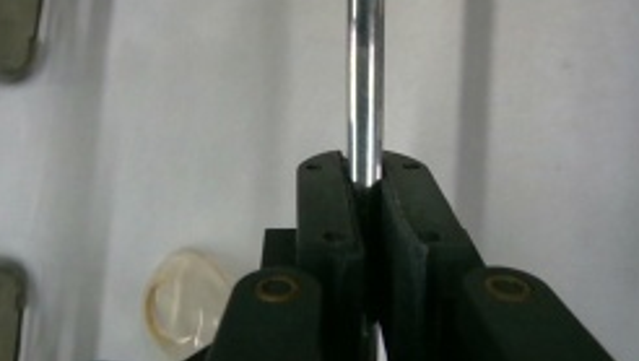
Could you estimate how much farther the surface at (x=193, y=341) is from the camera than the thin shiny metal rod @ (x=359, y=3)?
0.069 m
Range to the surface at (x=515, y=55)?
0.144 m
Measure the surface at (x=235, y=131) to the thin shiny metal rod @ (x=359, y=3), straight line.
0.079 m
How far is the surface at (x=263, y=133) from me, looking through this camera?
0.158 m
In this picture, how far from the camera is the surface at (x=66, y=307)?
0.168 m
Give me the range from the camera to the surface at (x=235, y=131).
0.160 m
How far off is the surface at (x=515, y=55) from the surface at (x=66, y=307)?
0.146 m
